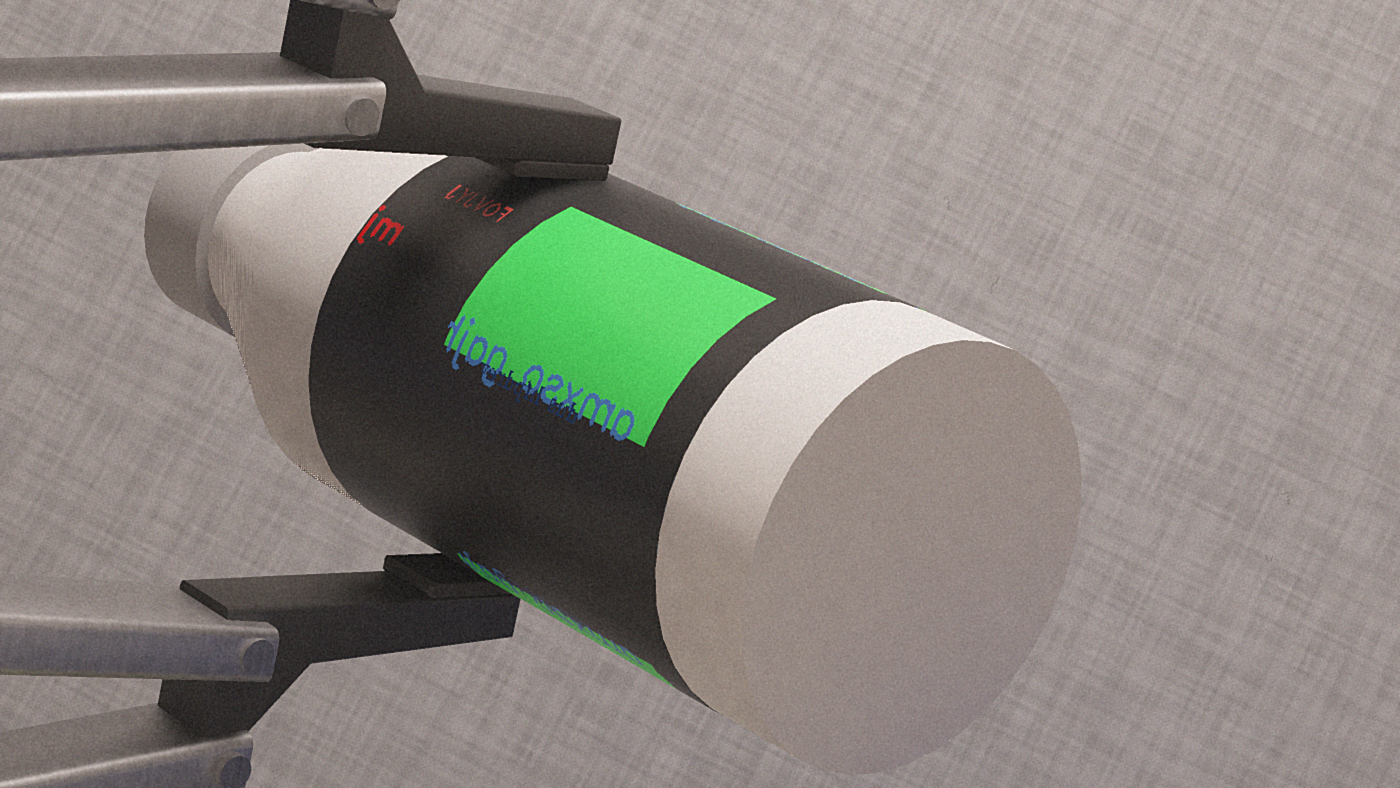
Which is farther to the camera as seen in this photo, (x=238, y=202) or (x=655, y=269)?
(x=238, y=202)

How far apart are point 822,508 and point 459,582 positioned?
0.073 metres

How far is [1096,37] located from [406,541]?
0.539ft

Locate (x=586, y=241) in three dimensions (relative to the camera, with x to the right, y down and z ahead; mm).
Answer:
(-14, -18, 437)

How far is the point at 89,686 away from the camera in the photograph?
0.671 metres

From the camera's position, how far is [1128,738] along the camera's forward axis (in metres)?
0.669

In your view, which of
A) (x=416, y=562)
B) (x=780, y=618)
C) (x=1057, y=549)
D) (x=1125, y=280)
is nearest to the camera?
(x=780, y=618)

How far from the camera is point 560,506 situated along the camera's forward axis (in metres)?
0.422

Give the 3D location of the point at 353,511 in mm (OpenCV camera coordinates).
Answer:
(-64, 22, 680)

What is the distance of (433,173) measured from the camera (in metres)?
0.458

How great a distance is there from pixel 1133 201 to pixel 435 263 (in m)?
0.276

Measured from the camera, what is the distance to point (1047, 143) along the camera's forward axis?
69.9 cm

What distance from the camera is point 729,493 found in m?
0.401

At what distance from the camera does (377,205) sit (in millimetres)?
457

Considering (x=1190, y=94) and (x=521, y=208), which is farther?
(x=1190, y=94)

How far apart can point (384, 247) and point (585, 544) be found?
54mm

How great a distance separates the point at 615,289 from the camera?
1.402 feet
